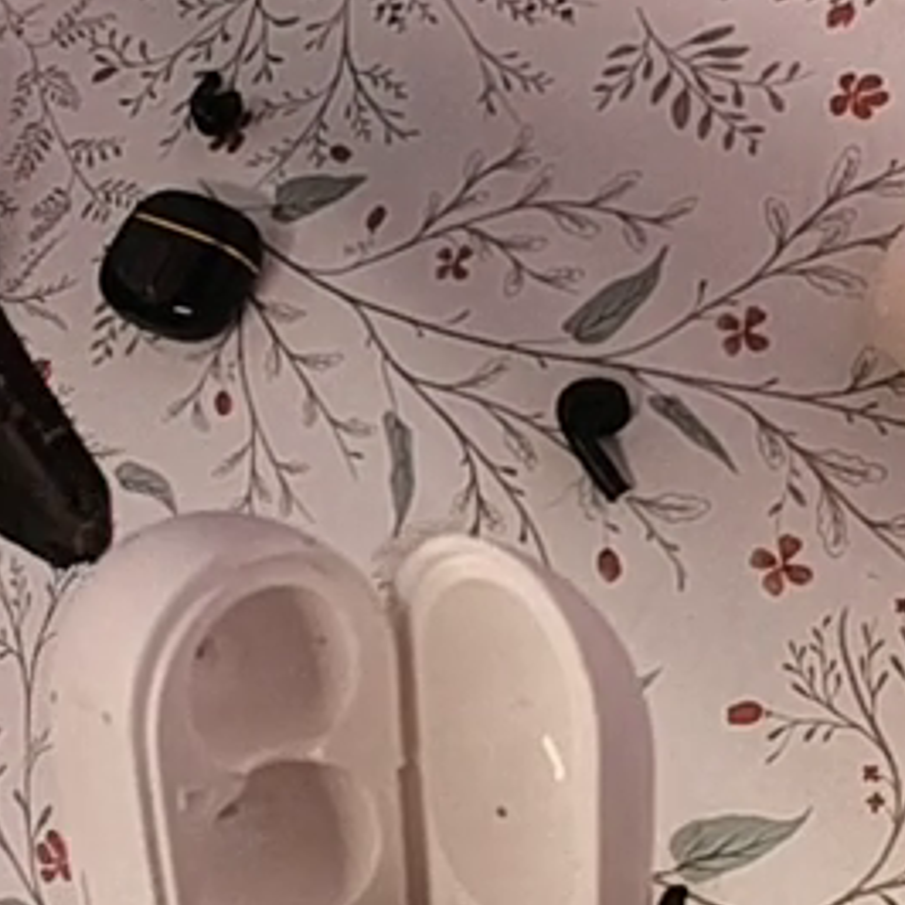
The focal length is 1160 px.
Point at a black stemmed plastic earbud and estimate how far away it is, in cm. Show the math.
Pixel: (593, 406)
Endpoints: (595, 379), (595, 488)
Apparent size = 488 - 379 = 109 px
True size ≈ 2.7 cm
Depth = focal length · true size / apparent size = 1160 · 2.7 / 109 = 28.7 cm
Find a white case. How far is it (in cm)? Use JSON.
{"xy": [328, 794], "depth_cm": 8.5}
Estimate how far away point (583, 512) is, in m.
0.287
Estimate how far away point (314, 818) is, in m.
0.084
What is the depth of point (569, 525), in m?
0.286
